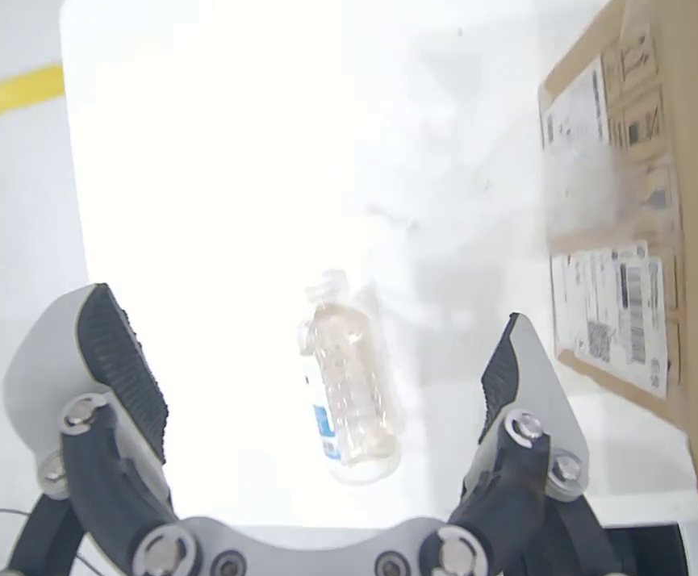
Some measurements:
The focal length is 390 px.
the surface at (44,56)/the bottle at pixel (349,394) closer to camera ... The bottle at pixel (349,394)
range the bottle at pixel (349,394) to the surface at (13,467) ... 138.3 cm
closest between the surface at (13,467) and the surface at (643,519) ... The surface at (643,519)
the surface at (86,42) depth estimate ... 36.7 cm
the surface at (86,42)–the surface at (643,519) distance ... 71.7 cm
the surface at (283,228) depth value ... 36.3 cm
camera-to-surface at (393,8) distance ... 34.1 cm
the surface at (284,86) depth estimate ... 35.3 cm
